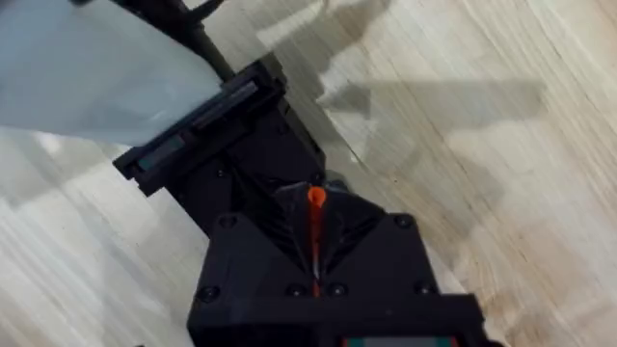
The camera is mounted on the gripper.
From where the camera stands, is the point at [461, 222] or the point at [2, 120] closer?
=> The point at [2, 120].
What distance separates the point at [174, 96] from the camera?
=> 160 millimetres.
What's the distance to the point at [318, 209] from the camera position?
=> 186 millimetres.
Tell me the distance from the camera to the point at [460, 141].
=> 291 millimetres.
From the camera, how far is the point at [346, 236]?
=> 162 millimetres.
What's the depth to the point at [162, 211]?
=> 335 millimetres.
